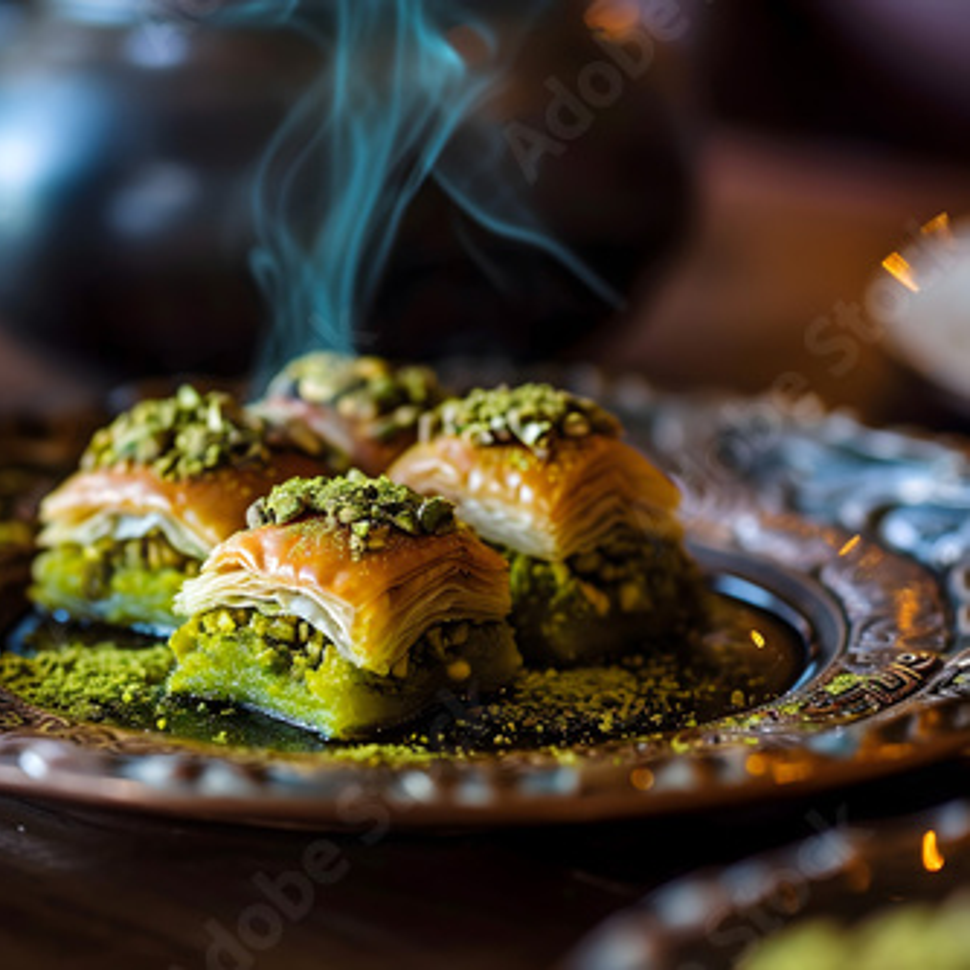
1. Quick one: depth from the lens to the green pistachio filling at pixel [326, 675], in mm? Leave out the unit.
365
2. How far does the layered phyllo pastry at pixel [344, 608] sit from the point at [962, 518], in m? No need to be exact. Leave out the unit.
0.12
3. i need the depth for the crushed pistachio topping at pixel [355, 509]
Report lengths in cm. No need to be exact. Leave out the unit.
37
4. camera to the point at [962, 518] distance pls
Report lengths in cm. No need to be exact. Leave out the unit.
42
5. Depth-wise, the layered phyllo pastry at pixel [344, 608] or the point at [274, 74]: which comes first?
layered phyllo pastry at pixel [344, 608]
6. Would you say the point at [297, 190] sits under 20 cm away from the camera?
no
